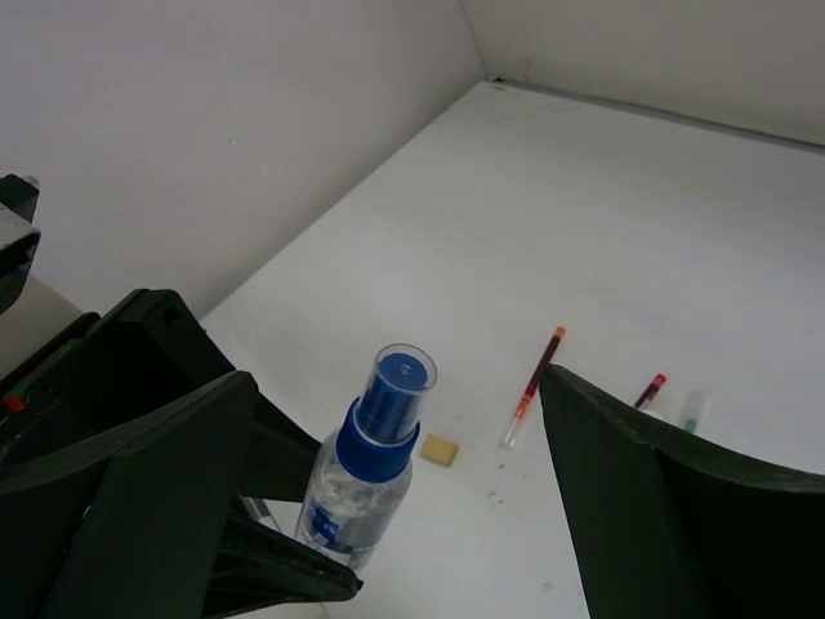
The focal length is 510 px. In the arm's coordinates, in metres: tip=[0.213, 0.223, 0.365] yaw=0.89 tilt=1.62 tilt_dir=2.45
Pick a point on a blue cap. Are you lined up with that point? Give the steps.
Blue cap: pixel (402, 377)
Spot straight below the gripper: (397, 378)
Offset right in the image ≈ 0.006 m
Offset up in the image ≈ -0.008 m
Image right, in the arm's axes = (cos(yaw), sin(yaw)) = (cos(0.89), sin(0.89)) = (0.629, 0.777)
Image up, in the arm's axes = (-sin(yaw), cos(yaw)) = (-0.777, 0.629)
Move = offset right * image right + offset up * image up = 0.006 * (0.629, 0.777) + (-0.008) * (-0.777, 0.629) = (0.010, 0.000) m
Goal = tip + move = (0.213, 0.223) + (0.010, 0.000) = (0.223, 0.223) m
Distance to move = sqrt(0.010^2 + 0.000^2) = 0.010 m
Lined up (within 0.02 m)? 0.010 < 0.02, so yes
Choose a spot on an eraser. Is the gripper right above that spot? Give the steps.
Eraser: pixel (440, 450)
Spot straight below the gripper: (397, 378)
Offset right in the image ≈ -0.097 m, after correcting for the viewing angle (in raw pixels, the point is right of the landing spot)
Offset up in the image ≈ 0.154 m, after correcting for the viewing angle (in raw pixels, the point is below the landing spot)
Image right, in the arm's axes = (cos(yaw), sin(yaw)) = (cos(0.89), sin(0.89)) = (0.629, 0.777)
Image up, in the arm's axes = (-sin(yaw), cos(yaw)) = (-0.777, 0.629)
Move = offset right * image right + offset up * image up = -0.097 * (0.629, 0.777) + 0.154 * (-0.777, 0.629) = (-0.181, 0.021) m
Goal = tip + move = (0.213, 0.223) + (-0.181, 0.021) = (0.032, 0.244) m
Distance to move = sqrt((-0.181)^2 + 0.021^2) = 0.182 m
Lined up (within 0.02 m)? 0.182 >= 0.02, so no
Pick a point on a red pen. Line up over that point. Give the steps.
Red pen: pixel (522, 409)
Spot straight below the gripper: (397, 378)
Offset right in the image ≈ -0.010 m, after correcting for the viewing angle (in raw pixels, the point is right of the landing spot)
Offset up in the image ≈ 0.184 m, after correcting for the viewing angle (in raw pixels, the point is below the landing spot)
Image right, in the arm's axes = (cos(yaw), sin(yaw)) = (cos(0.89), sin(0.89)) = (0.629, 0.777)
Image up, in the arm's axes = (-sin(yaw), cos(yaw)) = (-0.777, 0.629)
Move = offset right * image right + offset up * image up = -0.010 * (0.629, 0.777) + 0.184 * (-0.777, 0.629) = (-0.149, 0.108) m
Goal = tip + move = (0.213, 0.223) + (-0.149, 0.108) = (0.064, 0.331) m
Distance to move = sqrt((-0.149)^2 + 0.108^2) = 0.184 m
Lined up before moving (within 0.02 m)? 0.184 >= 0.02, so no
